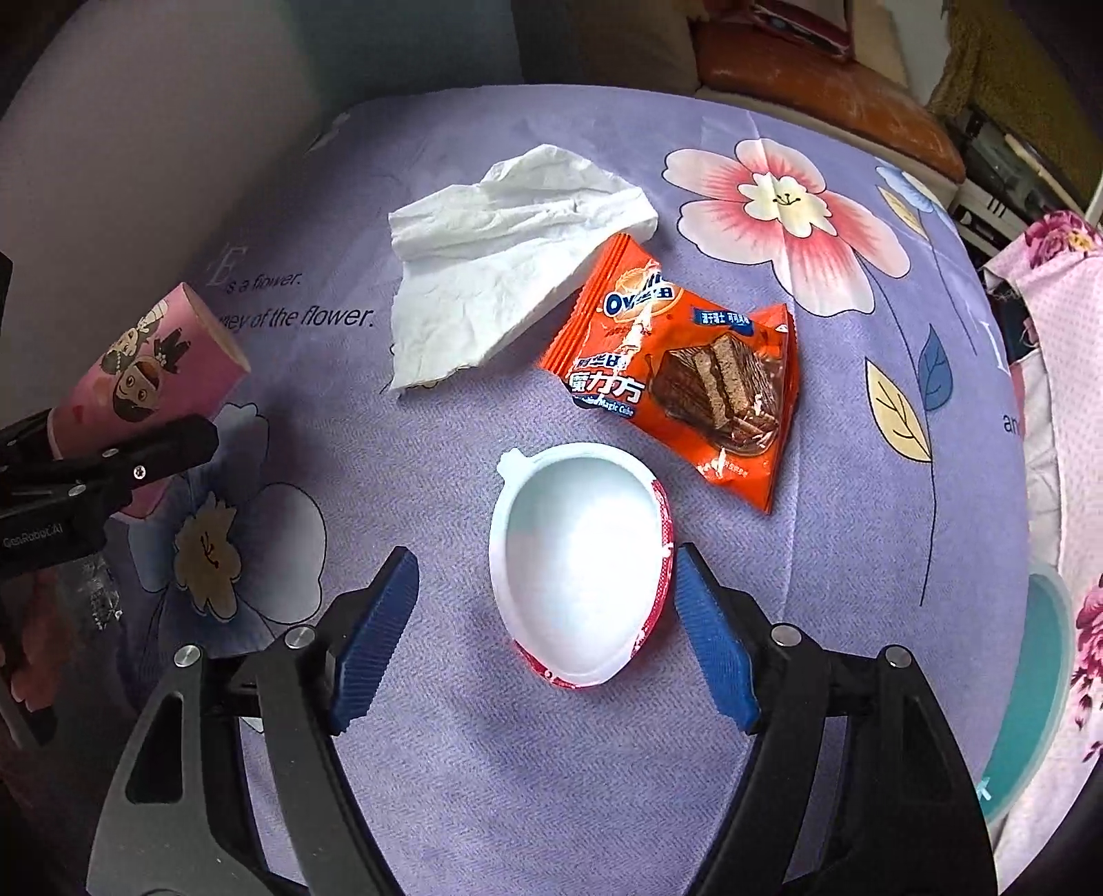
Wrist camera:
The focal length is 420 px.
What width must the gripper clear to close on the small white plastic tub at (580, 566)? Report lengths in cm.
5.4 centimeters
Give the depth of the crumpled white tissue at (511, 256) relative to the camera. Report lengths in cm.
17.6 centimeters
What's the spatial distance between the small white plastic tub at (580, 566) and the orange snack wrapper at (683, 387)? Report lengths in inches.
2.5 inches
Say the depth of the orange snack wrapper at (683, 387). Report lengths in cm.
12.4 centimeters
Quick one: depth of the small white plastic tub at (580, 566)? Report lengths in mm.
123 millimeters
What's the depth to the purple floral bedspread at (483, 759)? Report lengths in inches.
4.6 inches
